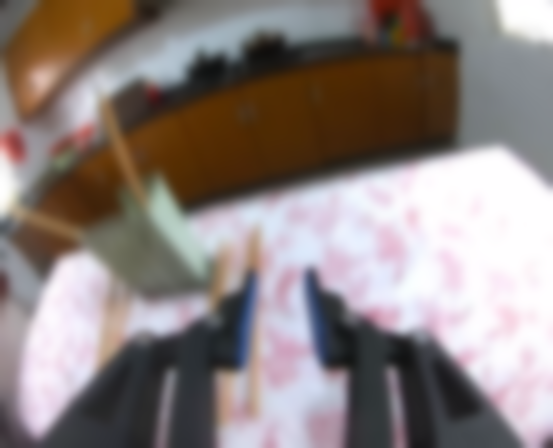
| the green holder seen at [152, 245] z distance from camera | 8.4 inches. |
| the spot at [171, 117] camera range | 44.8 inches. |
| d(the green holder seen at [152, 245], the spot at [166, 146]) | 50.1 inches. |
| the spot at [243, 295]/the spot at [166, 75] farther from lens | The spot at [166, 75]. |
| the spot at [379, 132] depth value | 51.5 inches. |
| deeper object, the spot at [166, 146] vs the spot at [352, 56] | The spot at [166, 146]. |
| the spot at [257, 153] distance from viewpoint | 53.6 inches. |
